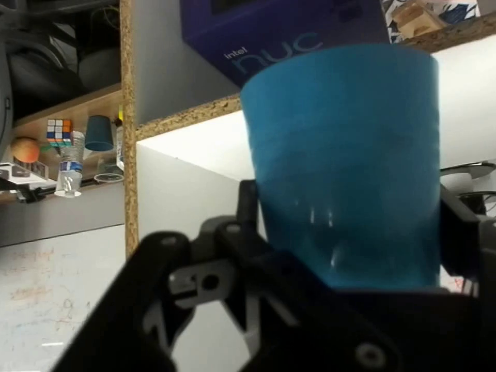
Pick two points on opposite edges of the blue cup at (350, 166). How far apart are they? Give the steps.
Physical span ~ 6.8 cm
Opposite edges: (255, 168), (438, 166)
Apparent span = sqrt((438 - 255)**2 + (168 - 166)**2) = 183 px
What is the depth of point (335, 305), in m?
0.081
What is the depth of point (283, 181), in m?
0.137
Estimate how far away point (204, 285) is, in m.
0.114
